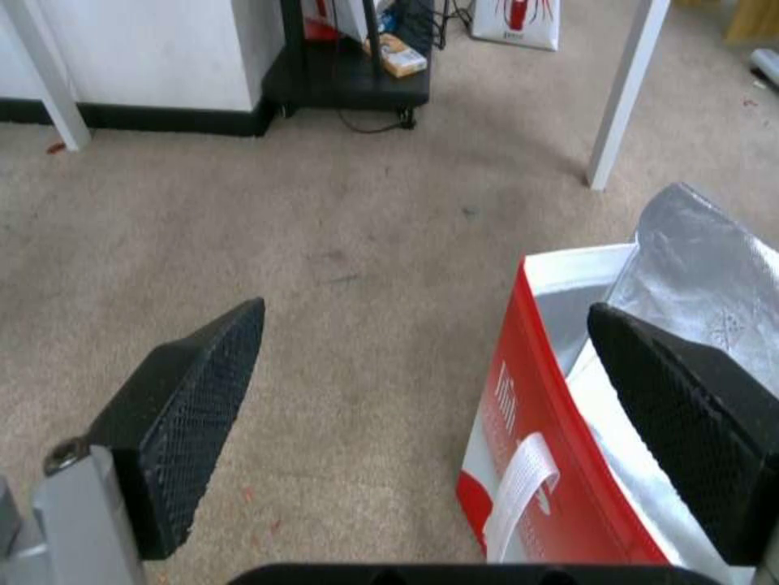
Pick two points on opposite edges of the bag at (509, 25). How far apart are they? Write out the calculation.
Actual size ≈ 29.1 cm
Edges: (471, 25), (559, 25)
Size in pixels = 559 − 471 = 88 px
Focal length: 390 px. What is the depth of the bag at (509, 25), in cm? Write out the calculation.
Depth = focal length × actual size / size in pixels = 390 × 29.1 / 88 = 129.0 cm
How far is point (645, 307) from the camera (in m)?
0.374
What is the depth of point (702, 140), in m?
0.991
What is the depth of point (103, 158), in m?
0.922
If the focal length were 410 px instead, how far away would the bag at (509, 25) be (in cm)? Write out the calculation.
Depth = focal length × actual size / size in pixels = 410 × 29.1 / 88 = 135.6 cm
